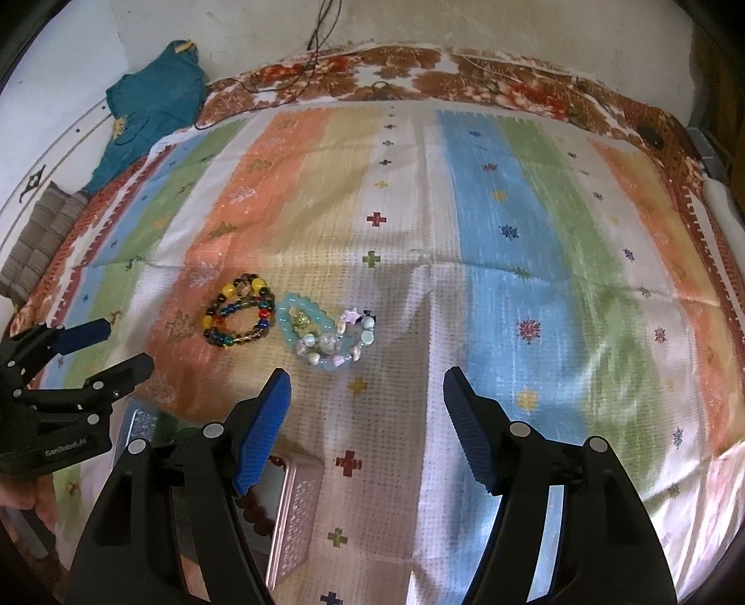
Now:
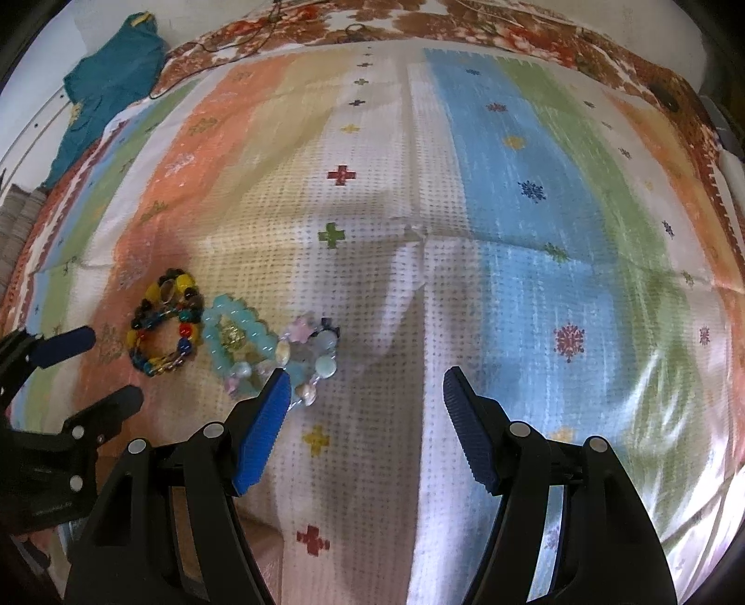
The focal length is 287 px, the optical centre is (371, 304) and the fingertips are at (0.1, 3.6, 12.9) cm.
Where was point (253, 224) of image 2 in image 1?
[316, 247]
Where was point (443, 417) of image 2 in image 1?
[442, 372]
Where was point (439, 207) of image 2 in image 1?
[442, 243]
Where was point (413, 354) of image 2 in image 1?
[422, 332]
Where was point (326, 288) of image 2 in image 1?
[367, 292]
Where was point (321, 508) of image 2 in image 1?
[358, 435]
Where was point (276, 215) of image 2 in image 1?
[332, 243]
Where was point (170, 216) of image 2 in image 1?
[241, 235]
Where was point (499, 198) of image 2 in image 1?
[483, 237]
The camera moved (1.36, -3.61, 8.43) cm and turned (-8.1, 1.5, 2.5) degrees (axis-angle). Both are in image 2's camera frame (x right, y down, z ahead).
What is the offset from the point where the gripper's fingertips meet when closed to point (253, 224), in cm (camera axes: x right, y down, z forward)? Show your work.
Same point in image 1: (316, 247)
Lens distortion: too large to triangulate
Depth ≈ 17.6 cm
Right of the camera ≈ -8.0 cm
Down from the camera ≈ -5.4 cm
From the fingertips = (right, down, depth) - fingertips = (-8.0, -5.4, 17.6) - (0.1, 3.6, 12.9) = (-8.1, -9.0, 4.7) cm
Is that point where the fingertips would close? no
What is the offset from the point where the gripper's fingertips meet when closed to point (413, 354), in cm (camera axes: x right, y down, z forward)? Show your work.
Same point in image 1: (422, 332)
Lens distortion: small
Corrected for the turn = (422, 332) rotated by (8.1, -1.5, -2.5) degrees = (414, 289)
Shift in y = 289 - 354 = -65 px
Pixels from centre = 289 - 304 = -15 px
Depth = (focal length · move down - pixels from centre · move ahead) / shift = (287 · (-3.61) - (-15) · 8.43) / (-65) = (-1036.07 - (-126.45)) / (-65) = -909.62 / (-65) = 14.0 cm
Right of the camera = (x - centre x) · depth / focal length = (413 - 371) · 14.0 / 287 = 2.0 cm
Down from the camera = (y - centre y) · depth / focal length = (354 - 304) · 14.0 / 287 = 2.4 cm
From the fingertips = (right, down, depth) - fingertips = (2.0, 2.4, 14.0) - (0.1, 3.6, 12.9) = (1.9, -1.2, 1.1) cm
Is that point where the fingertips would close? maybe
